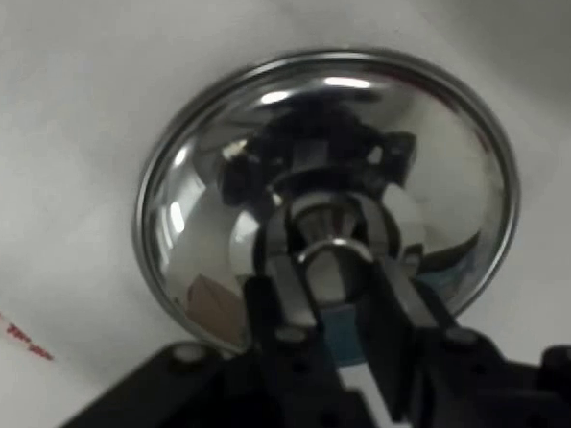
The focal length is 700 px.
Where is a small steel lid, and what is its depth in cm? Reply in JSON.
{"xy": [330, 119], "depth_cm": 17.5}
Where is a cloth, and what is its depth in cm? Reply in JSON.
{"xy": [53, 2], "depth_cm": 17.4}
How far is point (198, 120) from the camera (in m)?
0.179
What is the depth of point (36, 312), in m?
0.225
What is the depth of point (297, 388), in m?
0.107
